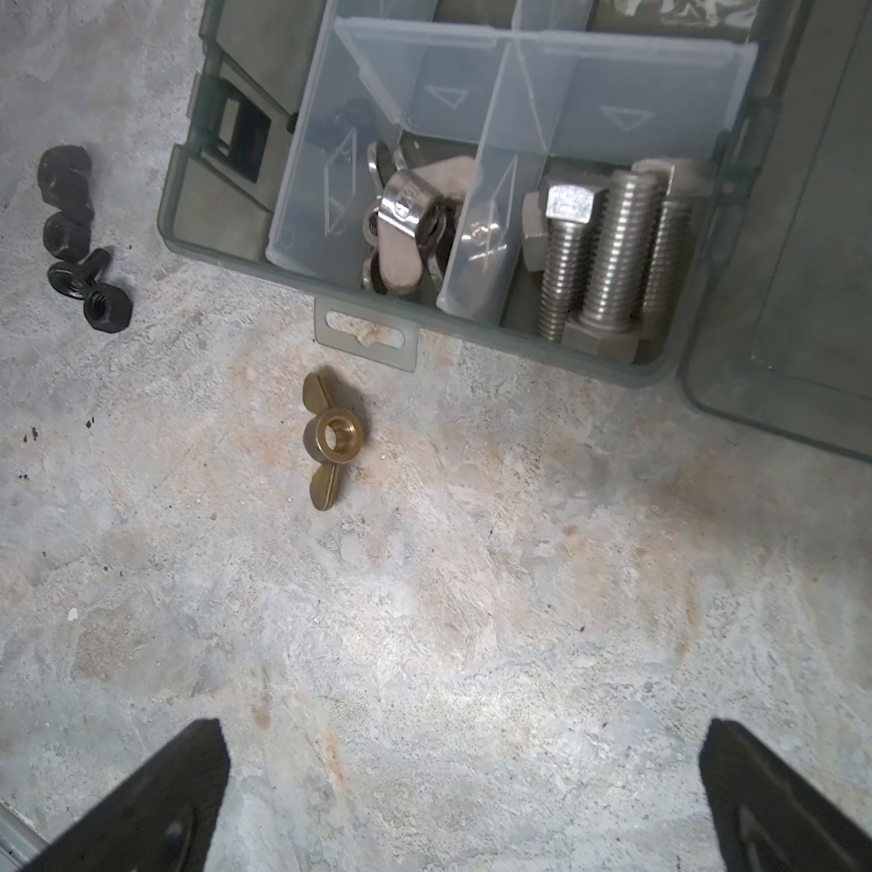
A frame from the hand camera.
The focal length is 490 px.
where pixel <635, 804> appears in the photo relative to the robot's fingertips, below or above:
Below.
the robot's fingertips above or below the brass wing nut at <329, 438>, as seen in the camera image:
Below.
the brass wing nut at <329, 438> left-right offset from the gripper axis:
Left 6cm.
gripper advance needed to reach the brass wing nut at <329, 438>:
14cm.
